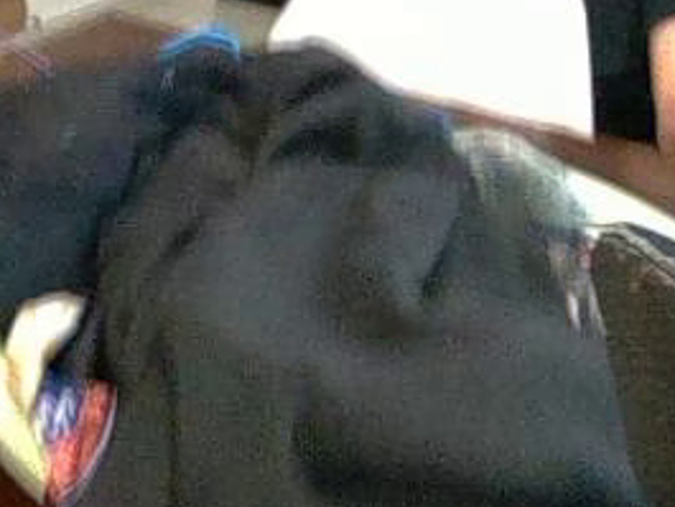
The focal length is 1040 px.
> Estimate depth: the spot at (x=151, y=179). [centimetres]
35.7 centimetres
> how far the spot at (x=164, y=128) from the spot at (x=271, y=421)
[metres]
0.207 metres
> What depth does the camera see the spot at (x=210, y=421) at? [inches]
8.2 inches
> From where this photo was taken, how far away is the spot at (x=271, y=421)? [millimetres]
202 millimetres
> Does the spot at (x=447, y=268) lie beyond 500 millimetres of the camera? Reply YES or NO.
NO
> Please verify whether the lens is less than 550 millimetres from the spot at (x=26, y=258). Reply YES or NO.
YES
